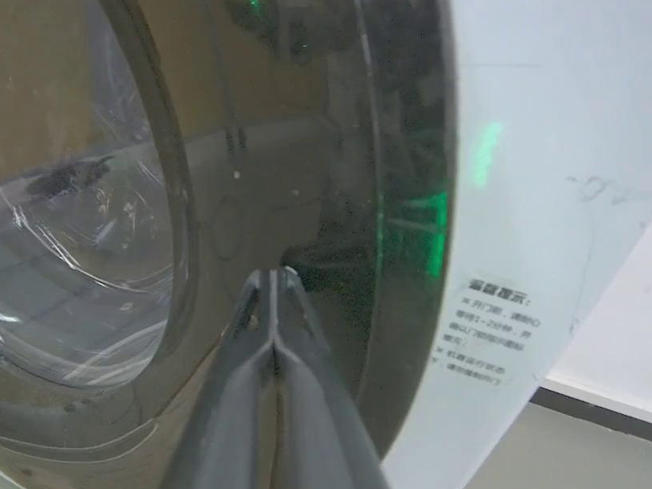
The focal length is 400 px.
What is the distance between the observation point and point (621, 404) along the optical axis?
29.50 inches

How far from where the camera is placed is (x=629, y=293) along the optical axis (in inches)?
25.87

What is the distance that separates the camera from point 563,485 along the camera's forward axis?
67.4cm

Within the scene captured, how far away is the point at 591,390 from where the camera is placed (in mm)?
747

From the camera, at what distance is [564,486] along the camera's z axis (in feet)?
2.20

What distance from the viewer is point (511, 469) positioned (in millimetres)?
675

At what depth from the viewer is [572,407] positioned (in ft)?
2.54

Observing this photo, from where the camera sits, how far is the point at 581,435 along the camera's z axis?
776mm

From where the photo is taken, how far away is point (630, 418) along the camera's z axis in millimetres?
764
